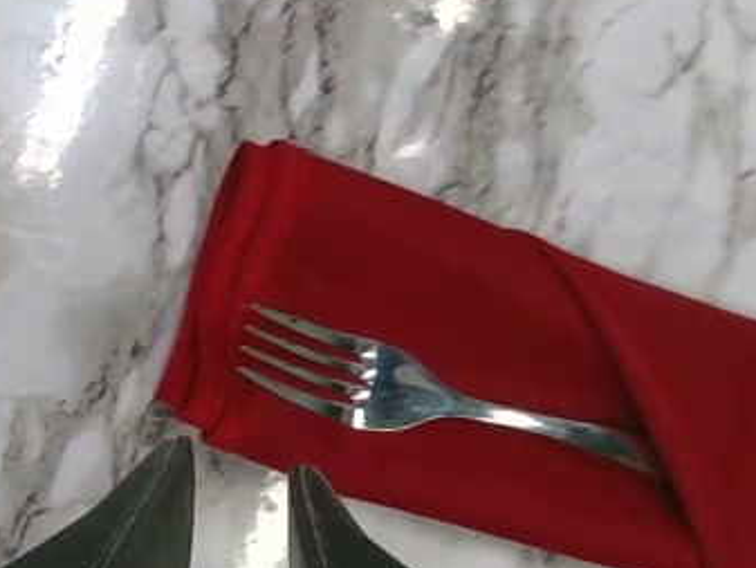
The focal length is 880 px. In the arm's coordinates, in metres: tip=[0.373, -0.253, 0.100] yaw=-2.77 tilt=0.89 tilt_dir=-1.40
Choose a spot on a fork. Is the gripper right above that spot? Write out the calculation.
Fork: pixel (373, 387)
Going straight down, the gripper lands at: (169, 445)
Error right in the picture ≈ 0.050 m
Error up in the picture ≈ 0.015 m
Picture right, in the arm's axes = (cos(yaw), sin(yaw)) = (cos(-2.77), sin(-2.77)) = (-0.932, -0.363)
Picture up, in the arm's axes = (-sin(yaw), cos(yaw)) = (0.363, -0.932)
Move = error right · picture right + error up · picture up = 0.050 · (-0.932, -0.363) + 0.015 · (0.363, -0.932) = (-0.041, -0.032) m
Target = tip + move = (0.373, -0.253) + (-0.041, -0.032) = (0.332, -0.285) m
Distance to move = √((-0.041)² + (-0.032)²) = 0.052 m
Lined up (within 0.02 m)? 0.052 ≥ 0.02, so no
